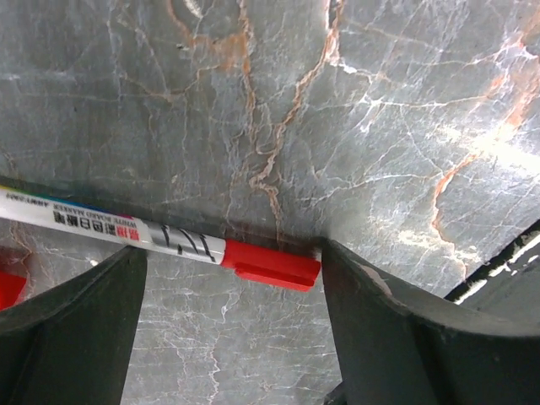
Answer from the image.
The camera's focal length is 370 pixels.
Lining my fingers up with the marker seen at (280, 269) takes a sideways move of 0.019 metres to the right.
